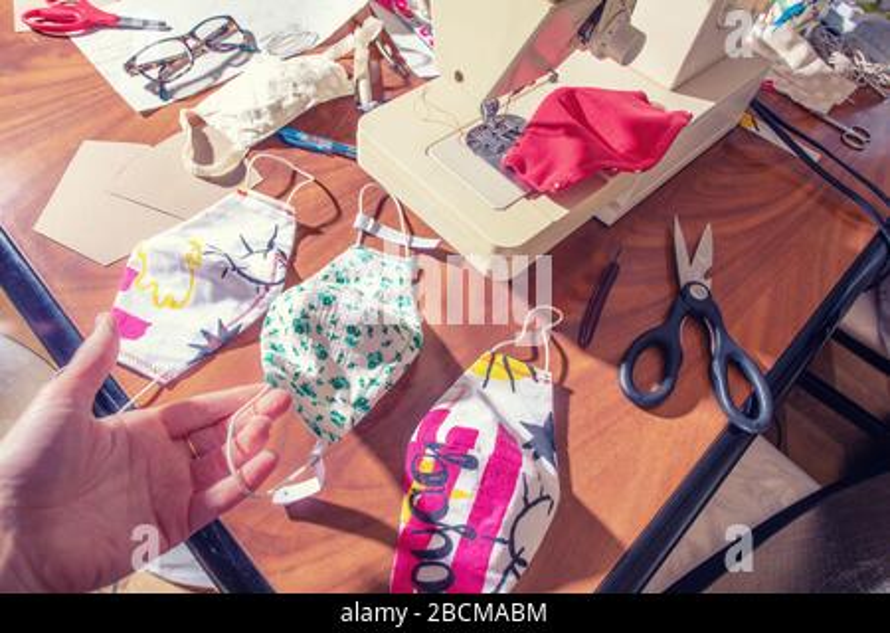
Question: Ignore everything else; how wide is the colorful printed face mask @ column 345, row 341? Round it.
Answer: 11 cm.

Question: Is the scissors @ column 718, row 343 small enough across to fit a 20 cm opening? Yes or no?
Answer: Yes.

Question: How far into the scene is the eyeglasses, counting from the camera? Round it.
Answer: 78 cm.

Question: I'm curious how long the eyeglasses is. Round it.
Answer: 13 cm.

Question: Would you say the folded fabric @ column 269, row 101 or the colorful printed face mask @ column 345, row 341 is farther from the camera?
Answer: The folded fabric.

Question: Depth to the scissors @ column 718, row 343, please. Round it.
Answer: 63 cm.

